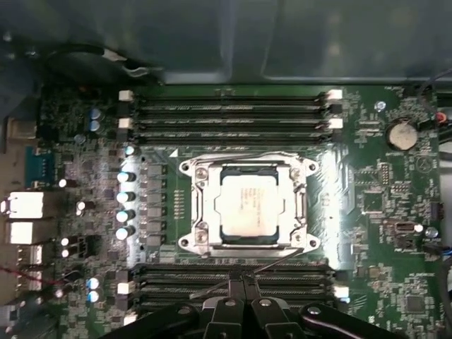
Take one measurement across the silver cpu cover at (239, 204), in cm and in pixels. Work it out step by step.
Real size ≈ 8.3 cm
Edges: (192, 205), (306, 204)
Apparent size = √((306 - 192)² + (205 - 204)²) = 114 px
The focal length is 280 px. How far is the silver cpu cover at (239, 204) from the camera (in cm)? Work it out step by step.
Depth = focal length × real size / apparent size = 280 × 8.3 / 114 = 20.4 cm
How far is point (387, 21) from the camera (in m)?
0.134
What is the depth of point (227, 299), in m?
0.112
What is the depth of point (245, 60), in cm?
17.7
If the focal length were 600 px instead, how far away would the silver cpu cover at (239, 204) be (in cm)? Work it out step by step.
Depth = focal length × real size / apparent size = 600 × 8.3 / 114 = 43.7 cm
